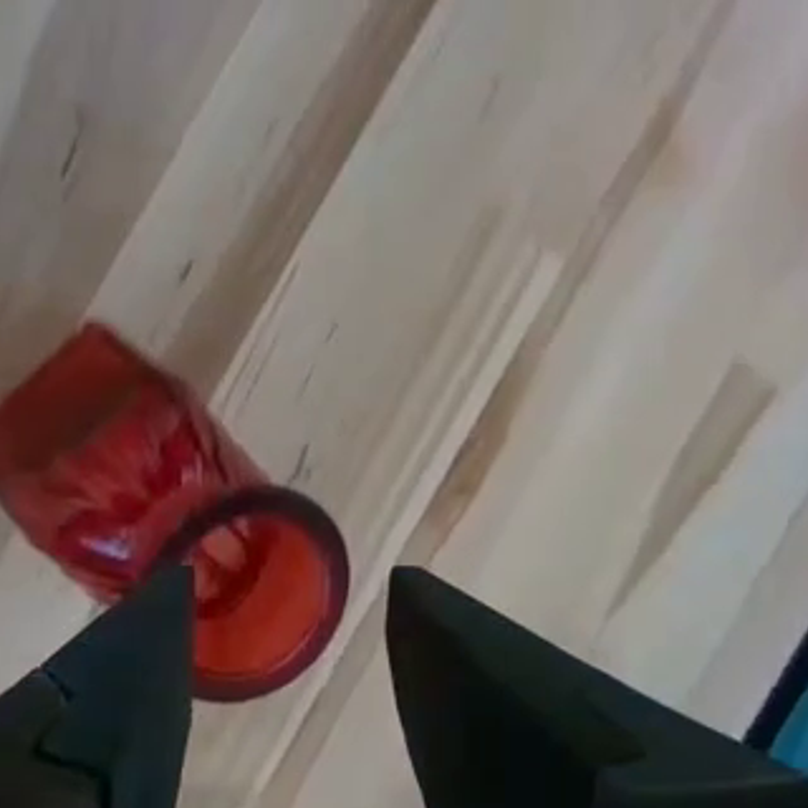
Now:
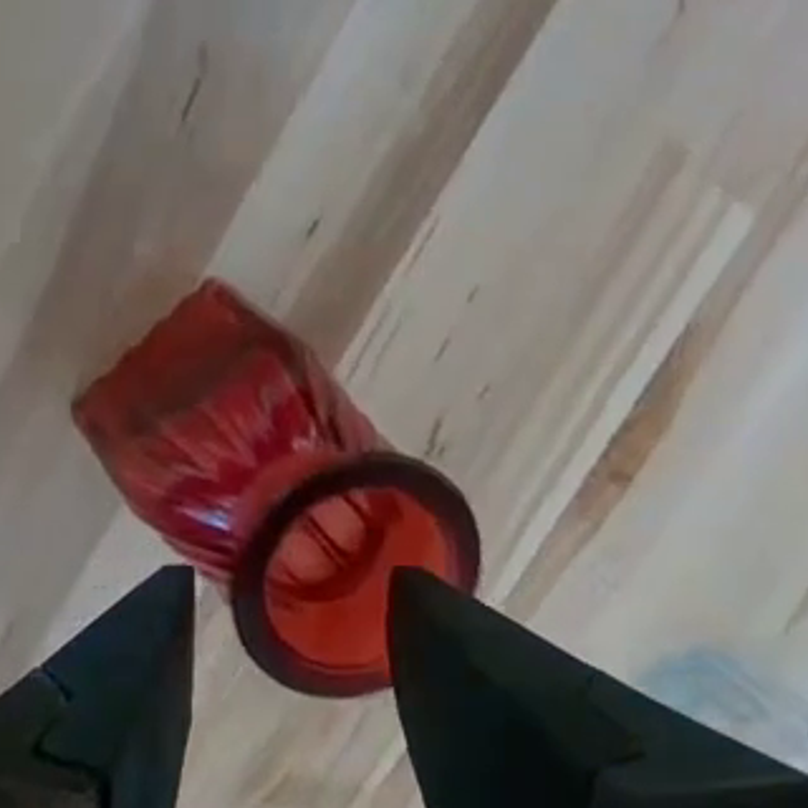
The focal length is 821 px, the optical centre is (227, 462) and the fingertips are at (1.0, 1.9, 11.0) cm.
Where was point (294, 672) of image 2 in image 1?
[197, 683]
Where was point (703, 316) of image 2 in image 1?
[526, 349]
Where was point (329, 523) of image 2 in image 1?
[214, 549]
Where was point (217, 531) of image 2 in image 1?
[113, 560]
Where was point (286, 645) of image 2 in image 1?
[188, 658]
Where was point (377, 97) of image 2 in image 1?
[243, 152]
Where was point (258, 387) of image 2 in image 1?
[145, 424]
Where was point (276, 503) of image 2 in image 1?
[171, 532]
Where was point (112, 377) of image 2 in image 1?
[0, 415]
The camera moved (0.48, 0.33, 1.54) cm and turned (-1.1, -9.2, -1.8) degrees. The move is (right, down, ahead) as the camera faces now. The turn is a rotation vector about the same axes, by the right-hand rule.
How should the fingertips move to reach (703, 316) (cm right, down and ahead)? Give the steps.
In image 1: (526, 349)
Lens distortion: small
With the camera's turn undone = (526, 349) rotated by (1.1, 9.2, 1.8) degrees = (691, 336)
Parallax in y = 336 - 316 = 20 px
Pixels from centre = 336 - 462 = -126 px
Depth = (focal length * move down - pixels from centre * move ahead) / parallax = (821 * 0.33 - (-126) * 1.54) / 20 = (270.93 - (-194.04)) / 20 = 464.97 / 20 = 23.2 cm
Right of the camera: about 13.6 cm
Down from the camera: about -4.2 cm
From the fingertips = (right, down, depth) - fingertips = (13.6, -4.2, 23.2) - (1.0, 1.9, 11.0) = (12.6, -6.1, 12.2) cm
Between the fingers? no
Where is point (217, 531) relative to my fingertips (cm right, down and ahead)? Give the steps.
In image 1: (113, 560)
Lens distortion: small
With the camera's turn undone = (113, 560) rotated by (1.1, 9.2, 1.8) degrees = (243, 542)
Parallax in x = 243 - 217 = 26 px
Pixels from centre = 243 - 227 = 16 px
Depth = (focal length * move right - pixels from centre * move ahead) / parallax = (821 * 0.48 - 16 * 1.54) / 26 = (394.08 - 24.64) / 26 = 369.44 / 26 = 14.2 cm
Right of the camera = (x - centre x) * depth / focal length = (217 - 227) * 14.2 / 821 = -0.2 cm
Down from the camera = (y - centre y) * depth / focal length = (531 - 462) * 14.2 / 821 = 1.2 cm
From the fingertips = (right, down, depth) - fingertips = (-0.2, 1.2, 14.2) - (1.0, 1.9, 11.0) = (-1.2, -0.7, 3.2) cm
Between the fingers? no
